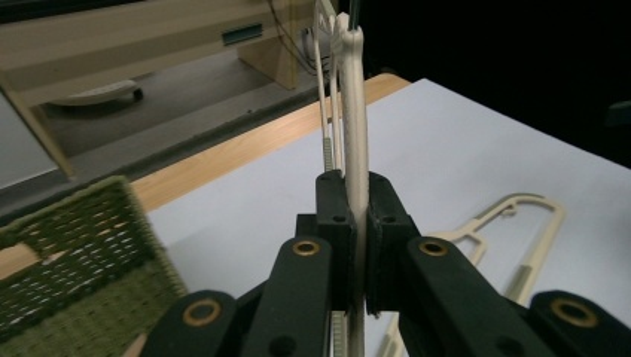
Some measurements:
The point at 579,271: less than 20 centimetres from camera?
No.
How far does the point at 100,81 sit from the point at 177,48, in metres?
Roughly 0.325 metres.
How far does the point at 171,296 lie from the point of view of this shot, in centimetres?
Roughly 34.0 centimetres.
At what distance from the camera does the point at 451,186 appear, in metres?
0.472 metres, roughly.
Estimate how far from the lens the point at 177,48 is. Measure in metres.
1.353 metres.
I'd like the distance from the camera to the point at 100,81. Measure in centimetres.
It's about 123.1 centimetres away.
